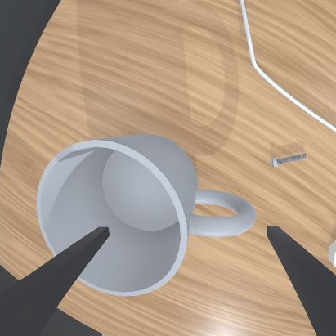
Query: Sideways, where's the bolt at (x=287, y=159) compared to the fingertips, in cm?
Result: right by 7.3 centimetres
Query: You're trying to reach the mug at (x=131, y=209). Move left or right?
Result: left
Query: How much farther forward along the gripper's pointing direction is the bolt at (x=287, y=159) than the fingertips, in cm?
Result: 5.5 centimetres
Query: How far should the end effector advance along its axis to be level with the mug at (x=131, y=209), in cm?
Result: 6.1 centimetres
